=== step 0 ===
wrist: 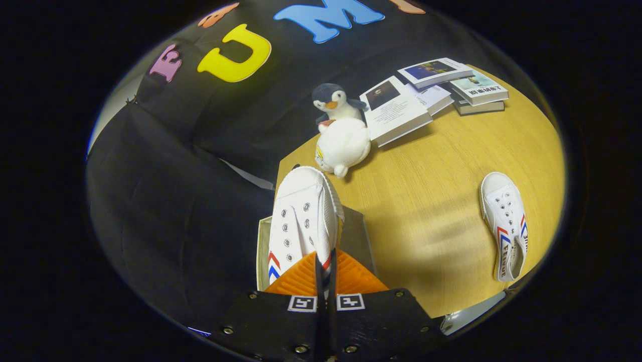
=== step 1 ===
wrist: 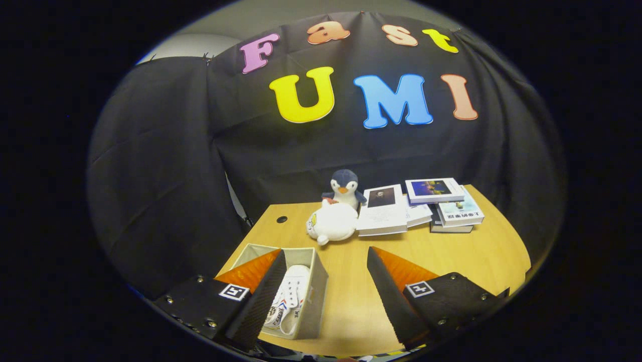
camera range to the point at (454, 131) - 23.3 inches
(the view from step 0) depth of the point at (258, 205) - 39.7 inches
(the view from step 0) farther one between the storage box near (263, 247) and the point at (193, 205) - The point at (193, 205)
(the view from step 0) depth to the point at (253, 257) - 33.8 inches
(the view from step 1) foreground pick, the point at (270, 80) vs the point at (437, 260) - The point at (437, 260)
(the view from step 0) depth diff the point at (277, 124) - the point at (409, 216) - 16.0 inches
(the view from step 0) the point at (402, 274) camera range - 10.7 inches
